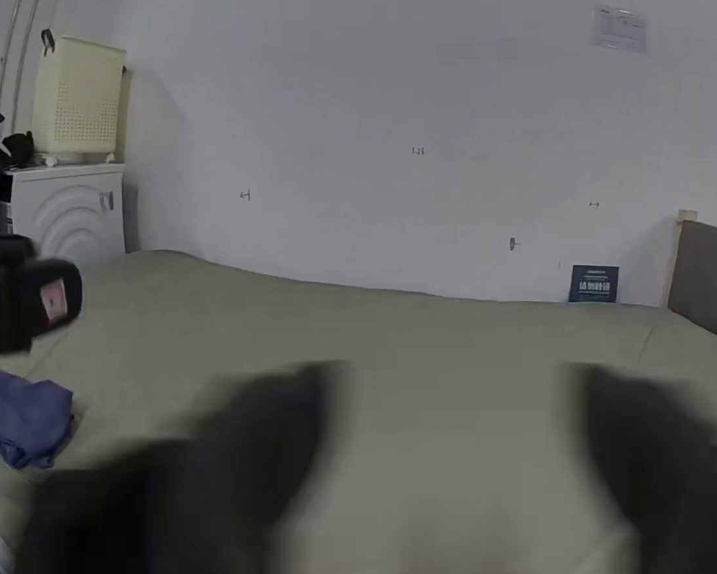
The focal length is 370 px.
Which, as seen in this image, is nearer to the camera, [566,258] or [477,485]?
[477,485]

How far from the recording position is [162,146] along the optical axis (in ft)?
4.62

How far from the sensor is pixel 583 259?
107.4cm

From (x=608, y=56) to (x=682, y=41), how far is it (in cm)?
33.0

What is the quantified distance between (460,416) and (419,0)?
121.9 cm

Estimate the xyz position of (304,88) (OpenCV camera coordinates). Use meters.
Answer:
(-0.219, -0.670, 1.166)

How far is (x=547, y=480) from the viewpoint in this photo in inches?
17.43

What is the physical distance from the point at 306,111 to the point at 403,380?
94.9 cm

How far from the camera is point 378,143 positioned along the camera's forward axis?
3.778 ft

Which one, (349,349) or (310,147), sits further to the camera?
(310,147)

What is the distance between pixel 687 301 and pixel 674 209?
354 millimetres

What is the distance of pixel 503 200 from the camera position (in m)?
1.09

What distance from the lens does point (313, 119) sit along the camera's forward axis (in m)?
1.19

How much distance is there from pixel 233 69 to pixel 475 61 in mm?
912

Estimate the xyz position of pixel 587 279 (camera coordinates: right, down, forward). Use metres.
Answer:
(0.763, 0.002, 1.089)

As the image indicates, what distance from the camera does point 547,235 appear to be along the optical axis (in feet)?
3.56

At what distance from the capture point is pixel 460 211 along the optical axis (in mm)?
1143

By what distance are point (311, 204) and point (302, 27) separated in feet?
2.10

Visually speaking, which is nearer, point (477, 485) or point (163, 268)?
point (477, 485)

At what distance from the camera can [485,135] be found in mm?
1045

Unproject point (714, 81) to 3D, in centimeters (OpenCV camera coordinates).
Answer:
(123.1, -67.7, 71.5)

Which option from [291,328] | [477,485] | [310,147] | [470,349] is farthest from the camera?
[310,147]

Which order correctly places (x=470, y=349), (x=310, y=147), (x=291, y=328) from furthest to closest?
(x=310, y=147) → (x=291, y=328) → (x=470, y=349)
